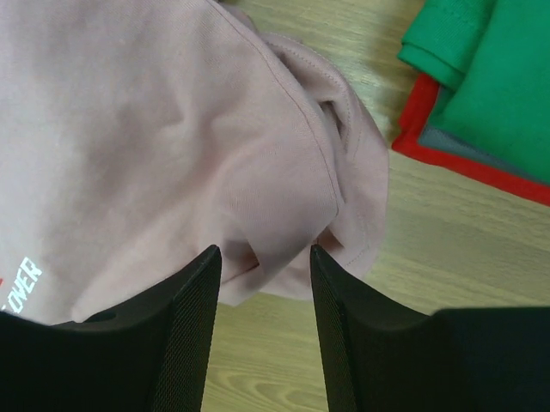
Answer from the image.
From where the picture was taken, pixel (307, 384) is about 23.8 centimeters away.
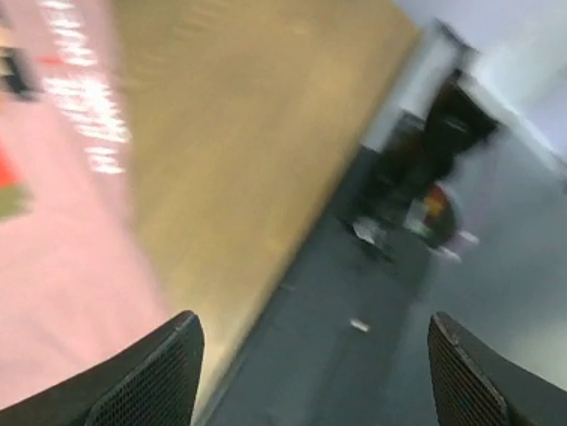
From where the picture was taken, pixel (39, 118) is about 41.3 centimeters away.
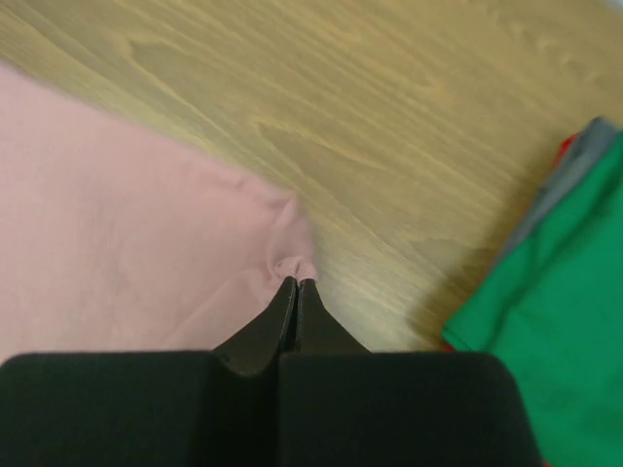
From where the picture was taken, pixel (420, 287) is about 26.1 centimeters away.
